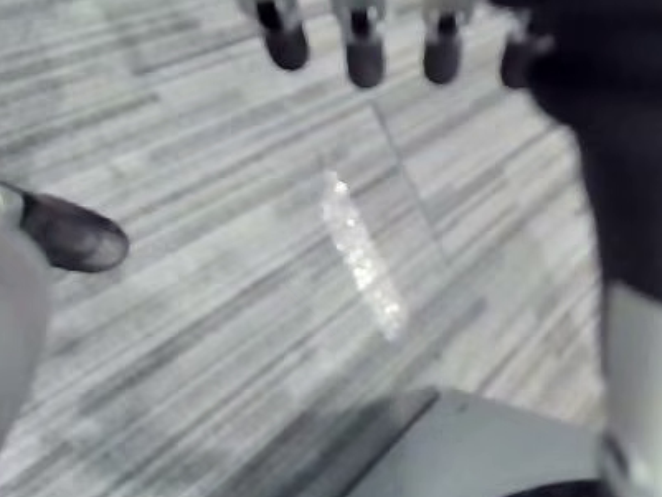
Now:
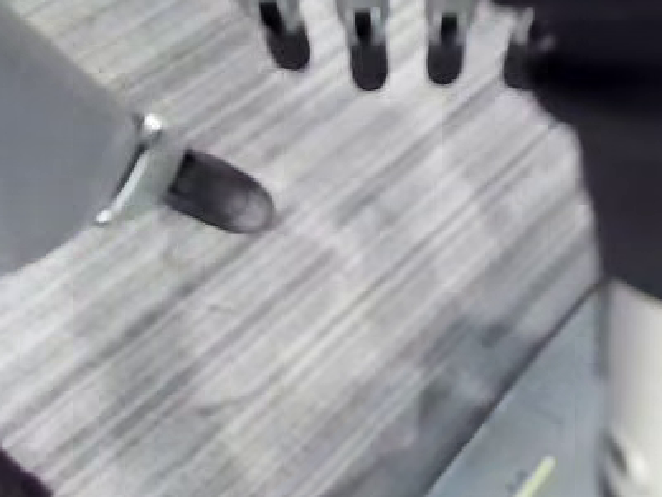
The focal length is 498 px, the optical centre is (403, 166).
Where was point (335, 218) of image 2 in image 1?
[73, 414]
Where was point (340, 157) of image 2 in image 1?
[95, 342]
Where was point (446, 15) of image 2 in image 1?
on the gripper
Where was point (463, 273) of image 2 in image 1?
[221, 470]
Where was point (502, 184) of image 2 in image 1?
[283, 367]
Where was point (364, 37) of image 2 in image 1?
on the gripper
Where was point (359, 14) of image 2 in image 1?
on the gripper
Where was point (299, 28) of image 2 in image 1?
on the gripper
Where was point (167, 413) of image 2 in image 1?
out of view
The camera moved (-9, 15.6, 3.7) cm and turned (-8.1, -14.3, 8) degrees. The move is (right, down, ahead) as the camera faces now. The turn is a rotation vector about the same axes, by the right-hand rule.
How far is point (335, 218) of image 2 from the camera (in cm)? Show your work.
Same point in image 1: (73, 414)
Lens distortion: small
With the camera's turn undone = (73, 414) rotated by (8.1, 14.3, -8) degrees = (268, 338)
Shift in y = 338 - 218 = 120 px
Pixels from centre = 338 - 166 = 172 px
Depth = (focal length * move down - pixels from centre * move ahead) / shift = (498 * 15.6 - 172 * 3.7) / 120 = (7768.8 - 636.4) / 120 = 7132.4 / 120 = 59.4 cm
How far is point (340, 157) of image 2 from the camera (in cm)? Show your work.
Same point in image 1: (95, 342)
Lens distortion: small
With the camera's turn undone = (95, 342) rotated by (8.1, 14.3, -8) degrees = (273, 279)
Shift in y = 279 - 157 = 122 px
Pixels from centre = 279 - 166 = 113 px
Depth = (focal length * move down - pixels from centre * move ahead) / shift = (498 * 15.6 - 113 * 3.7) / 122 = (7768.8 - 418.1) / 122 = 7350.7 / 122 = 60.3 cm
